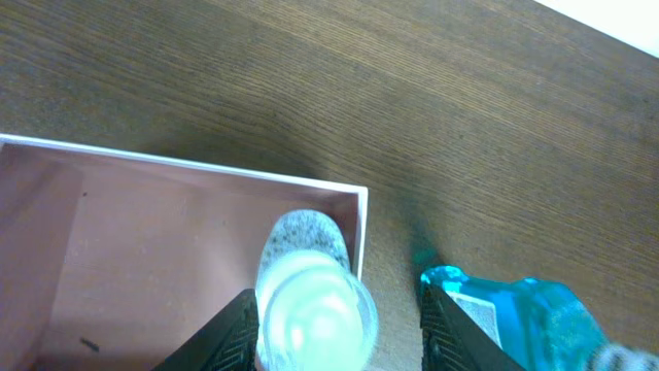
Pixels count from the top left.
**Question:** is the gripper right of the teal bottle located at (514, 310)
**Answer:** No

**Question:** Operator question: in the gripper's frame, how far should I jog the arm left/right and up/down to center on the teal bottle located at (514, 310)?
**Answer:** 95 millimeters to the right and 57 millimeters down

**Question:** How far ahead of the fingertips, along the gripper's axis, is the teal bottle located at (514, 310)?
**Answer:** Roughly 55 millimeters

